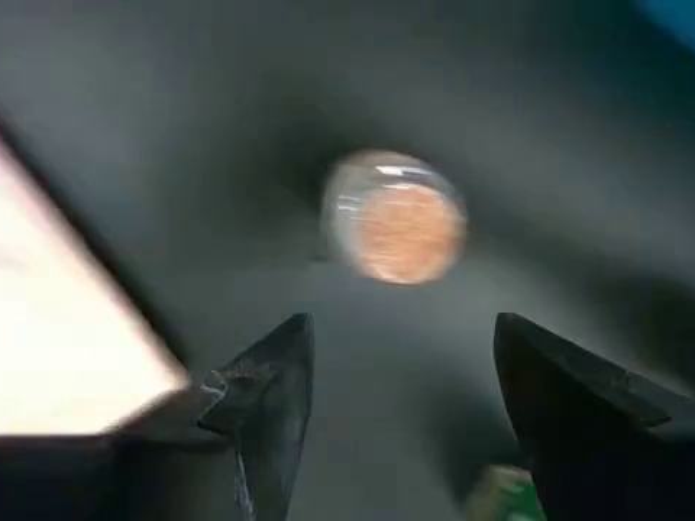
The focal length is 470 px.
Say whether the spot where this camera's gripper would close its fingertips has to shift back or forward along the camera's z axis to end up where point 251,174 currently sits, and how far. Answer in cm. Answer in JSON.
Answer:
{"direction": "forward", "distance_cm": 8.8}

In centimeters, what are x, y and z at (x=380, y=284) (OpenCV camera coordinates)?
(1.5, 1.1, 21.6)

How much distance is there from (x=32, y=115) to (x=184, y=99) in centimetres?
5.7

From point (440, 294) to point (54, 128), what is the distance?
174 mm

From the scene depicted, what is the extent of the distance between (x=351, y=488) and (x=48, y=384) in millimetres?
153

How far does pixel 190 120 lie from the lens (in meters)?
0.189

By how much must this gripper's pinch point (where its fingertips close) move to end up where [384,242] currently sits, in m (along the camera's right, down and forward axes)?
(-0.004, -0.023, 0.040)

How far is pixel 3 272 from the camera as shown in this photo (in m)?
0.189

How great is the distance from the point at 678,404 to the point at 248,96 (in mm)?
173

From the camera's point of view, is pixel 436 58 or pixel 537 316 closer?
pixel 436 58

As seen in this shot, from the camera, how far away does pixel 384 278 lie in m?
0.151

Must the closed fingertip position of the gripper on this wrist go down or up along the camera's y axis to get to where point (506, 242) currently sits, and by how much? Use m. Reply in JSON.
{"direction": "up", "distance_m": 0.026}

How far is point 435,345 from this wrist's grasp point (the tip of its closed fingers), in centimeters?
12.5

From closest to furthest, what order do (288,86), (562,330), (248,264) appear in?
1. (288,86)
2. (248,264)
3. (562,330)

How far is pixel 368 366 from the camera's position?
0.753 feet

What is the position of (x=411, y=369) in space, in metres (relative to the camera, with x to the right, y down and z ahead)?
(0.032, 0.054, 0.232)

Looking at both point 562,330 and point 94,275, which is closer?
point 94,275

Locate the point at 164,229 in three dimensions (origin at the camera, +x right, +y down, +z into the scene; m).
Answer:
(-0.076, -0.013, 0.201)

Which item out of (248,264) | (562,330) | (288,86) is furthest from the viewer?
(562,330)

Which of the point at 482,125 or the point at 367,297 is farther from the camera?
the point at 367,297

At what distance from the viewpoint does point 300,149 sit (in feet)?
0.640

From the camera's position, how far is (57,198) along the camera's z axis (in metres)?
0.190

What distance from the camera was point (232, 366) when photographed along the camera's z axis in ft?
0.260

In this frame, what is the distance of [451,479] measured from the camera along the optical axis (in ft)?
0.837

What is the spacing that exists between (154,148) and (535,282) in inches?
7.05

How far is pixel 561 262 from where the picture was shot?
0.720ft

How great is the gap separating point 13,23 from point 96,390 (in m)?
0.143
